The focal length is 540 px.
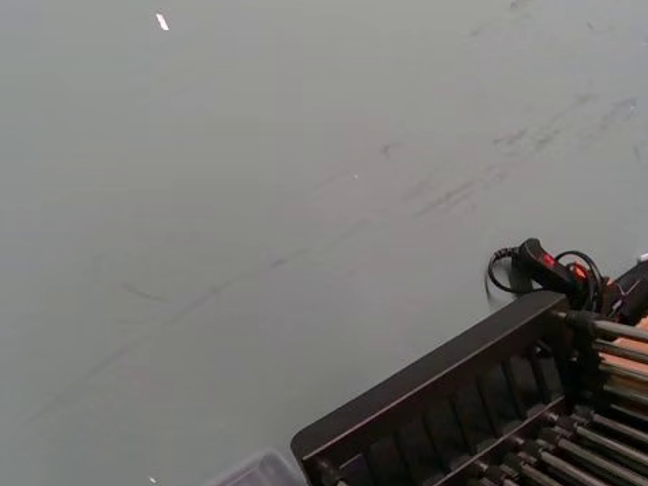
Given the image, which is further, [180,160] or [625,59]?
[625,59]

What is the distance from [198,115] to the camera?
1.238ft

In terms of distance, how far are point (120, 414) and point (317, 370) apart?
0.159 metres

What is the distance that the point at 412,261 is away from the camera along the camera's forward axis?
1.538 ft

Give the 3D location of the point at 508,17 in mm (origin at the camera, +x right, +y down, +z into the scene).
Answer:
(152, -186, 459)

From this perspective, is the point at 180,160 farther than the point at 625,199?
No

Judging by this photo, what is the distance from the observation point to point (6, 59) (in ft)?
1.083

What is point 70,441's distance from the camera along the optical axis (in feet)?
1.284

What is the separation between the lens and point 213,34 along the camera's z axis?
36.7cm

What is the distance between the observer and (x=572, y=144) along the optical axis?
0.516m

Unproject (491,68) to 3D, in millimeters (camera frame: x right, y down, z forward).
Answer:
(140, -146, 464)

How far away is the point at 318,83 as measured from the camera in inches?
15.92

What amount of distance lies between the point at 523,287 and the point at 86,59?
0.406 meters

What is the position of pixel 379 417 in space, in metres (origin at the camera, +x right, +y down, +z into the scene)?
(0.039, 0.122, 0.375)

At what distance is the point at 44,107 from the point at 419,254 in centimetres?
30.6

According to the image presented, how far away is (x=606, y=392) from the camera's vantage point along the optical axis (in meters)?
0.402

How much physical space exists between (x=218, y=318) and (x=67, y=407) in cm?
12.8

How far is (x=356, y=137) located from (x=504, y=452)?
26.4 centimetres

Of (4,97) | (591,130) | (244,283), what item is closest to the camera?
(4,97)

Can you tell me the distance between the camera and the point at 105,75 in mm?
351

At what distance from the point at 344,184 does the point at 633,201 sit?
32.8cm

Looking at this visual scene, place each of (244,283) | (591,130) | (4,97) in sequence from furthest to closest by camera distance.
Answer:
(591,130), (244,283), (4,97)

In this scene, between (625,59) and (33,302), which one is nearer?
(33,302)
